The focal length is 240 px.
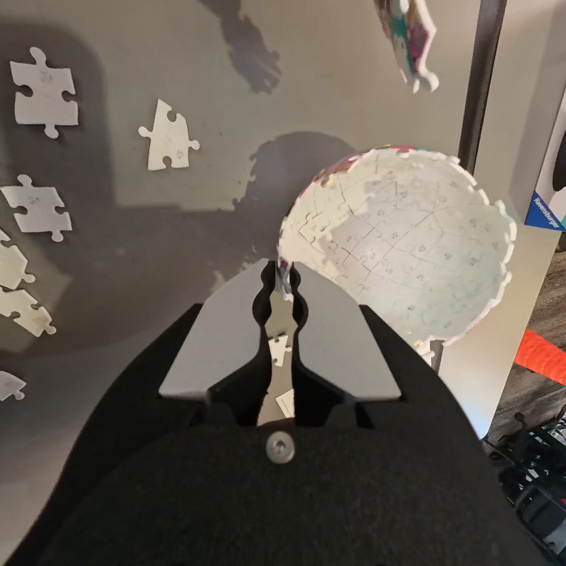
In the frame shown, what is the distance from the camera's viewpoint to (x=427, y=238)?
0.171 metres

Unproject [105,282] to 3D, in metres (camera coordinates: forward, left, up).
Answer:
(0.179, 0.134, 0.000)

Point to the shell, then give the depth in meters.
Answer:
[398, 238], 0.186 meters

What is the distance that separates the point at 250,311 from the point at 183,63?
15.9cm

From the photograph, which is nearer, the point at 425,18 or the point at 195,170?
the point at 425,18

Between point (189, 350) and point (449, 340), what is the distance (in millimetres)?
148

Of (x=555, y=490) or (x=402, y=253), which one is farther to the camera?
(x=555, y=490)

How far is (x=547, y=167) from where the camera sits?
0.242 metres

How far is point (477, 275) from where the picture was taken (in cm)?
14.5

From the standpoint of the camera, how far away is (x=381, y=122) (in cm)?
18.8

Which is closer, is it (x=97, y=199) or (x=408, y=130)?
(x=97, y=199)

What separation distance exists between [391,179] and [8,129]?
22.4 centimetres

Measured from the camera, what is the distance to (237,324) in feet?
0.275

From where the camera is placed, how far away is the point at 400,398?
0.063m

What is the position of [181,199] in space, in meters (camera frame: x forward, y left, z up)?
(0.171, 0.073, 0.060)

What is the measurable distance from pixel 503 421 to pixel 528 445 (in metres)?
0.499

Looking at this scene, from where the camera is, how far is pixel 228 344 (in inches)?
3.01

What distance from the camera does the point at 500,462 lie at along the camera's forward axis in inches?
93.33
